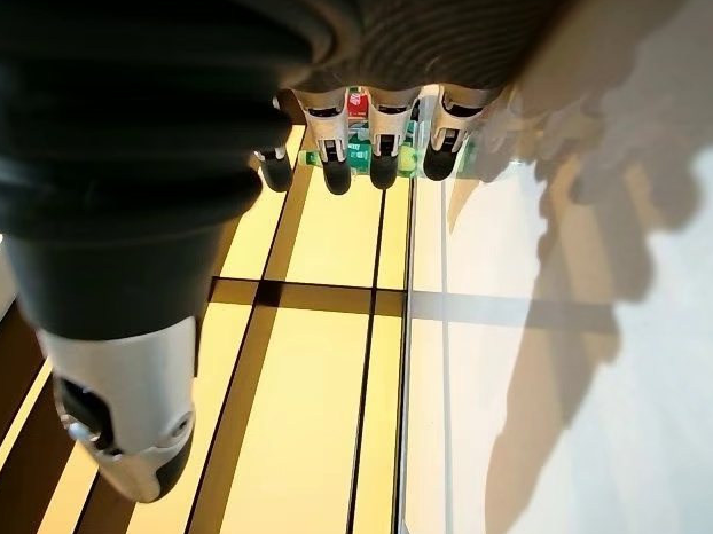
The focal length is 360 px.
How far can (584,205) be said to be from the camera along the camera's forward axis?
0.063m

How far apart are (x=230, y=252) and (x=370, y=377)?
0.311 meters

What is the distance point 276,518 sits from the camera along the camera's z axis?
430 mm

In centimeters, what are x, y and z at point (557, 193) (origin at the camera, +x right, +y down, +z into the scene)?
(3.9, -1.4, 7.3)

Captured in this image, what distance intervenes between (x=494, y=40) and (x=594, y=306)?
5.1cm

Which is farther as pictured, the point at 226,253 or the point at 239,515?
the point at 226,253

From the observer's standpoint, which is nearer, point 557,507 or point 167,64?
point 167,64

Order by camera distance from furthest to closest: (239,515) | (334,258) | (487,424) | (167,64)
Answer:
(334,258)
(239,515)
(487,424)
(167,64)

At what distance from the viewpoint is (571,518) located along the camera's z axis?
2.53 inches

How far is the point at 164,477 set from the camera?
0.080 m

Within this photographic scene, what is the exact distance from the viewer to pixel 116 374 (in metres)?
0.059

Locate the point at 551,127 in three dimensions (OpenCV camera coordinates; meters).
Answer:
(0.036, -0.026, 0.070)

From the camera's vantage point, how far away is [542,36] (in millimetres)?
73

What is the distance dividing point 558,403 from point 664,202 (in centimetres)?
4.2

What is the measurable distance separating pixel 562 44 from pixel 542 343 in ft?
0.183

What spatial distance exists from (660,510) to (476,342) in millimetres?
84

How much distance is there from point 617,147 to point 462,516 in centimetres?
14.6

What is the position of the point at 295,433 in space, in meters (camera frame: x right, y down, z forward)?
(-0.082, 0.223, 0.476)

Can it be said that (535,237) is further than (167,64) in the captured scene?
Yes

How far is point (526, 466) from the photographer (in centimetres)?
8.4

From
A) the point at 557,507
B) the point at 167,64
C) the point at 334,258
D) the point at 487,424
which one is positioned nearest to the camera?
the point at 167,64

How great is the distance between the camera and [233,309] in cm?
56.4

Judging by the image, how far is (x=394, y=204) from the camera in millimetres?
649
